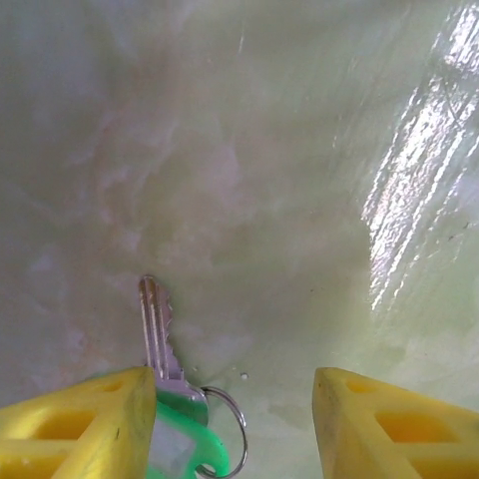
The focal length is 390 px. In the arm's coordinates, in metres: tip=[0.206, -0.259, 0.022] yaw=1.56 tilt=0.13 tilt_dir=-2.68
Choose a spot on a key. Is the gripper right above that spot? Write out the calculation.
Key: pixel (185, 398)
Going straight down, the gripper lands at: (235, 335)
Error right in the picture ≈ -0.014 m
Error up in the picture ≈ -0.022 m
Picture right, in the arm's axes = (cos(yaw), sin(yaw)) = (cos(1.56), sin(1.56)) = (0.011, 1.000)
Picture up, in the arm's axes = (-sin(yaw), cos(yaw)) = (-1.000, 0.011)
Move = error right * picture right + error up * picture up = -0.014 * (0.011, 1.000) + (-0.022) * (-1.000, 0.011) = (0.022, -0.014) m
New position = tip + move = (0.206, -0.259) + (0.022, -0.014) = (0.228, -0.273) m
Length of the move = sqrt(0.022^2 + (-0.014)^2) = 0.026 m
Lined up (within 0.02 m)? 0.026 >= 0.02, so no
